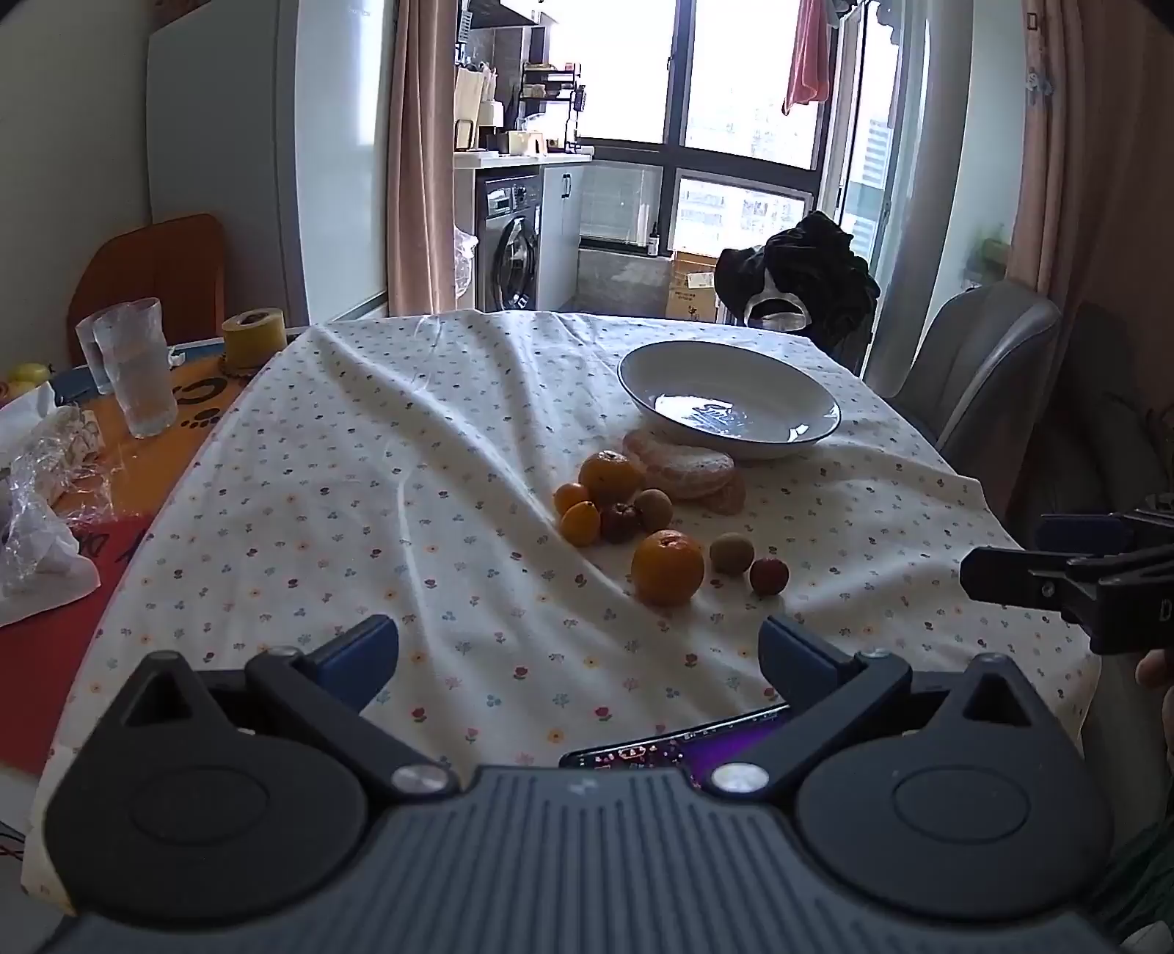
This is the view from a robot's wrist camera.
Query: If the robot must leave behind whichever item appears nearer the bottom of the photo, which of the orange at (670, 561) or the yellow tape roll at (254, 336) does it take? Return JSON.
Result: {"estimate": "the yellow tape roll"}
Query: With one ping from a sonar on the camera, would it pick up the echo off the yellow tape roll at (254, 336) before the one off the orange at (670, 561)? Return JSON.
Result: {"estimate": "no"}
Query: After swapping the positions of the orange at (670, 561) and the yellow tape roll at (254, 336) in an editor, which side of the orange at (670, 561) is the yellow tape roll at (254, 336) on, left or right? Return JSON.
Result: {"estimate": "right"}
